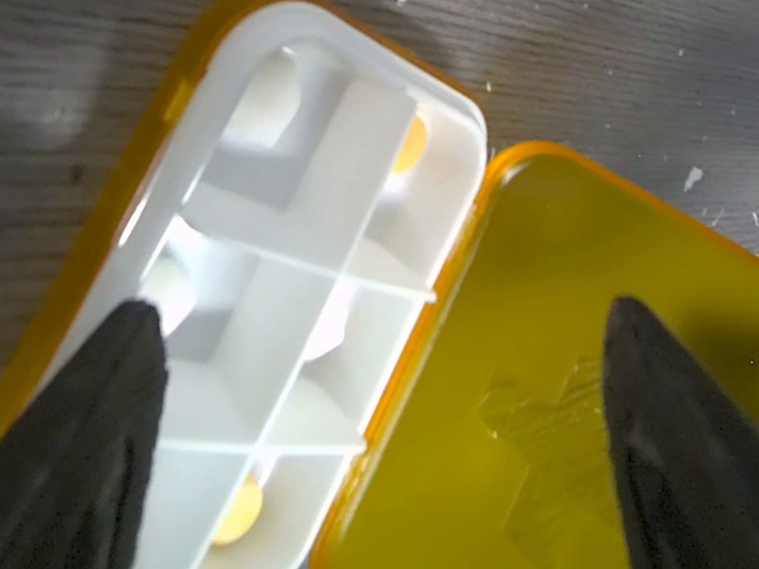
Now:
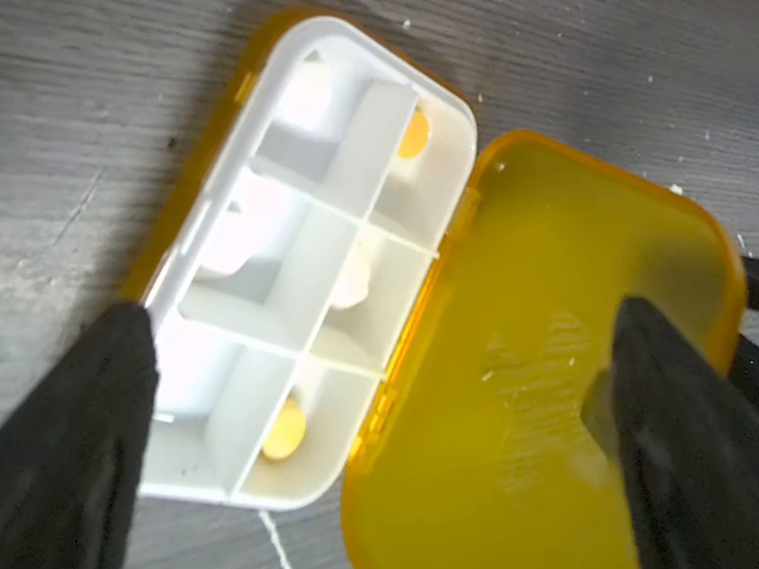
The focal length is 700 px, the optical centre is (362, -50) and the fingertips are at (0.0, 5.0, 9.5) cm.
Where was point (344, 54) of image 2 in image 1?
[316, 46]
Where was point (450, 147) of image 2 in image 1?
[452, 159]
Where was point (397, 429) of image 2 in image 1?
[374, 485]
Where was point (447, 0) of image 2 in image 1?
out of view
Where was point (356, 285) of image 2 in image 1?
[332, 332]
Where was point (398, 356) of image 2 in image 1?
[378, 413]
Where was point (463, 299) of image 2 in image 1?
[460, 330]
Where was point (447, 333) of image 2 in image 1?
[436, 369]
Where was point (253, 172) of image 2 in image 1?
[194, 204]
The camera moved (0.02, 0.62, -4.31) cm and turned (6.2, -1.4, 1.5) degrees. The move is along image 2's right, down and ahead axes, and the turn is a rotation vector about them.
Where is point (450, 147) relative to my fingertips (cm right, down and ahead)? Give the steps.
In image 1: (452, 159)
Lens distortion: small
Without the rotation = (452, 159) rotated by (-6.2, 1.4, -1.5) degrees = (480, 243)
Disparity in y = 243 − 147 = 96 px
Pixels from centre = 243 − (-50) = 293 px
Depth = (focal length × move down − pixels from centre × move ahead) / disparity = (700 × 0.62 − 293 × (-4.31)) / 96 = (434 − (-1262.83)) / 96 = 1696.83 / 96 = 17.7 cm
Right of the camera ≈ 2.2 cm
Down from the camera ≈ 4.7 cm
From the fingertips = (right, down, depth) − fingertips = (2.2, 4.7, 17.7) − (0.0, 5.0, 9.5) = (2.2, -0.3, 8.2) cm
Between the fingers? no
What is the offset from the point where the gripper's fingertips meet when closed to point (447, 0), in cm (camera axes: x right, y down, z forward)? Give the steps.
In image 1: out of view, so can't triangulate
Depth ≈ 18.7 cm
Right of the camera = (x − centre x) × depth / focal length = (447 − 362) × 18.7 / 700 = 2.3 cm
Down from the camera = (y − centre y) × depth / focal length = (0 − (-50)) × 18.7 / 700 = 1.3 cm
From the fingertips = (right, down, depth) − fingertips = (2.3, 1.3, 18.7) − (0.0, 5.0, 9.5) = (2.3, -3.7, 9.2) cm
Between the fingers? no
